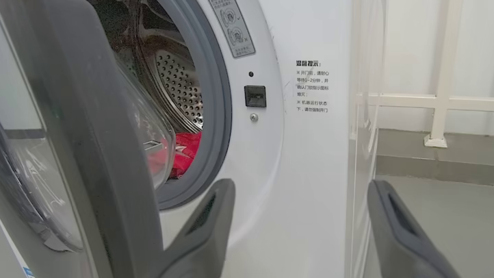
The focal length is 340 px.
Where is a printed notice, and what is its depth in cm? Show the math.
Location: (313, 75)
Edges: (313, 60), (313, 113)
Size in pixels = 113 - 60 = 53 px
True size ≈ 4.6 cm
Depth = focal length · true size / size in pixels = 340 · 4.6 / 53 = 29.5 cm
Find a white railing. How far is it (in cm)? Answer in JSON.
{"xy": [441, 101], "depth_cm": 112.8}
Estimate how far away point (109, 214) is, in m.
0.169
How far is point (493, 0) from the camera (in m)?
1.037
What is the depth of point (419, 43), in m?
1.132
